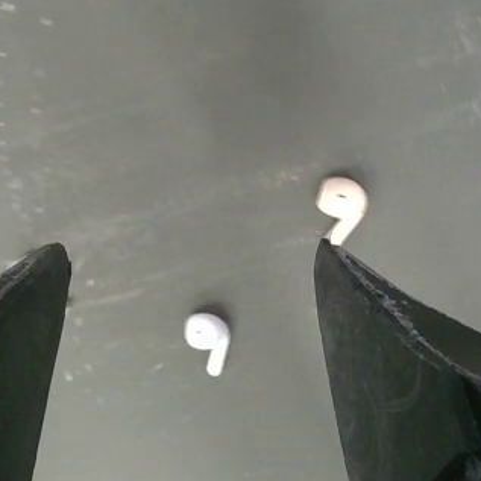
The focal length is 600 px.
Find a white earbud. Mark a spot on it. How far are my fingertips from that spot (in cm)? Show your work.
Where the fingertips would meet: at (191, 254), depth ≈ 14.9 cm
White earbud: at (208, 334), depth ≈ 26.0 cm
Ahead = object depth − fingertip depth = 26.0 − 14.9 = 11.1 cm
Right of the fingertips ≈ 0.5 cm
Down from the fingertips ≈ 5.0 cm
Total distance = √(ahead² + right² + down²) = √(11.1² + 0.5² + 5.0²) = 12.2 cm
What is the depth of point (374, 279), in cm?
11.7
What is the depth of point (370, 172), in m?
0.228
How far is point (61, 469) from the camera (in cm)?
31.1
